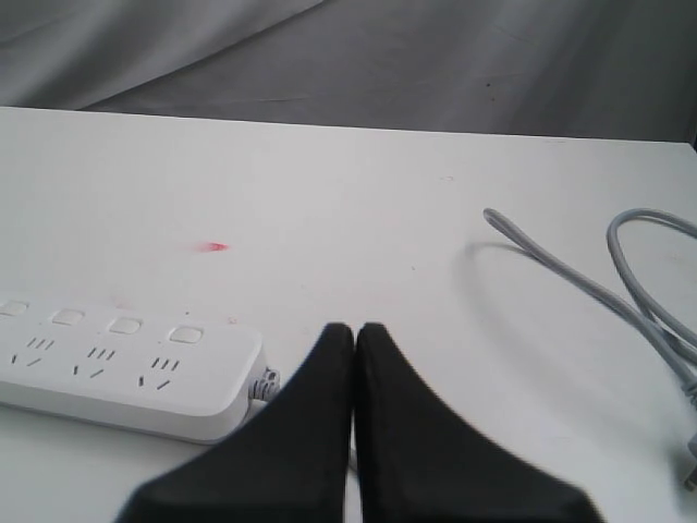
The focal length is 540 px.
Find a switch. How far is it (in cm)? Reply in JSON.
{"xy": [185, 335], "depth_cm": 33.8}
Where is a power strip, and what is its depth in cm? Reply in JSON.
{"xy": [105, 365], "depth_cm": 31.8}
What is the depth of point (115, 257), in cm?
46.1
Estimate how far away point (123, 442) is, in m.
0.31
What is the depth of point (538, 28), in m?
1.11
